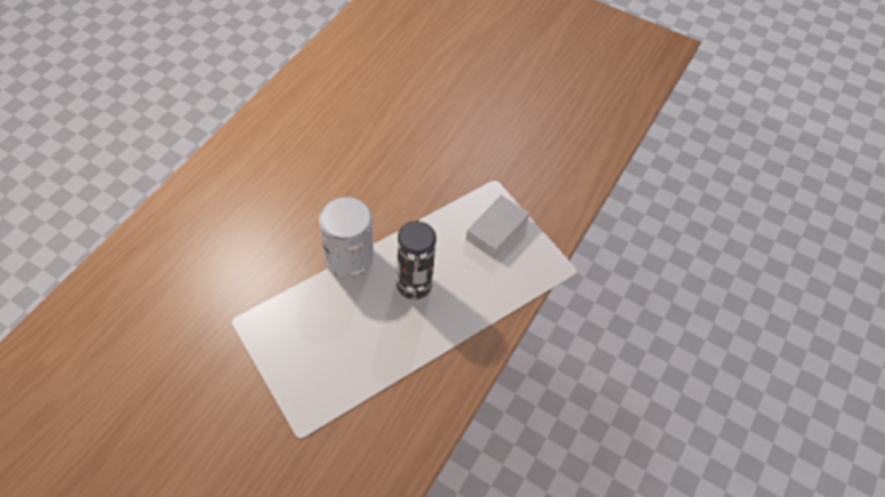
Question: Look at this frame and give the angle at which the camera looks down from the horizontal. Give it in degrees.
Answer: About 58 deg.

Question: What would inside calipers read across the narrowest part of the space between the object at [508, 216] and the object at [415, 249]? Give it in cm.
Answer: About 8.5 cm.

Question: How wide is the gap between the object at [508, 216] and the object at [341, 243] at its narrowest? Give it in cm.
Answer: About 14.2 cm.

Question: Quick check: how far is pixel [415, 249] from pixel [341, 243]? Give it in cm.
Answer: About 10.9 cm.

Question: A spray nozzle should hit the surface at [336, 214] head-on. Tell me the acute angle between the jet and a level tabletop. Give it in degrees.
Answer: About 90 deg.

